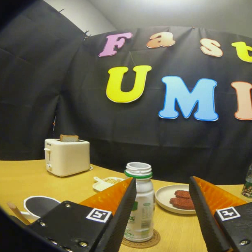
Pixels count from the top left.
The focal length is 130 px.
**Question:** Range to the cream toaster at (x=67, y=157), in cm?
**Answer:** 57.8

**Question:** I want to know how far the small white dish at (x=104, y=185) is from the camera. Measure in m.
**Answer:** 0.474

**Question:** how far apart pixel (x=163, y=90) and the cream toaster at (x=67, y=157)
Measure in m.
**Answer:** 0.713

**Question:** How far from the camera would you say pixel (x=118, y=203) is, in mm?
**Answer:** 92

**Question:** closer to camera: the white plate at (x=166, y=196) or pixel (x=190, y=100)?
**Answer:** white plate at (x=166, y=196)

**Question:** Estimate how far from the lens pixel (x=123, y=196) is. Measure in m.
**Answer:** 0.104

